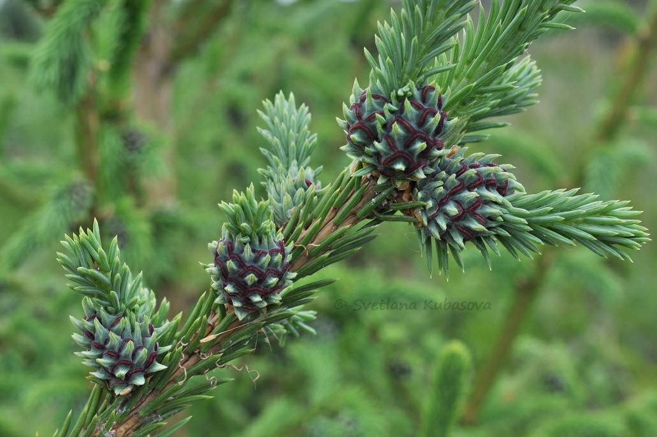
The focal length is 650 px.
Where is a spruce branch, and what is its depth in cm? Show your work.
Location: (513, 214)
Endpoints: (417, 208), (645, 230)
Size in pixels = √((645 - 417)² + (230 - 208)²) = 229 px
Real size ≈ 5.2 cm
Distance from the camera = focal length × real size / size in pixels = 650 × 5.2 / 229 = 14.8 cm
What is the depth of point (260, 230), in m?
0.14
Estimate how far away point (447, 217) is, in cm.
14.5
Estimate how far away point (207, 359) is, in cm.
15.4
